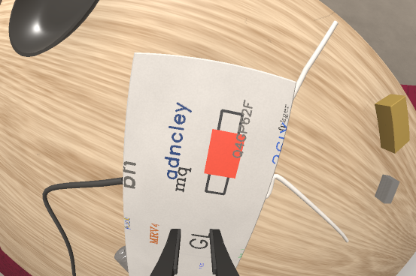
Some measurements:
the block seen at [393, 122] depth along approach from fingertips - 0.025 m
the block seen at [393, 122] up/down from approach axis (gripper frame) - Up: 0.067 m
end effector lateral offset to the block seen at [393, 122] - Right: 0.170 m
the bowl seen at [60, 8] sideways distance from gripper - Left: 0.117 m
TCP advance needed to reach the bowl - 0.056 m
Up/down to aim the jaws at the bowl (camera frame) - Up
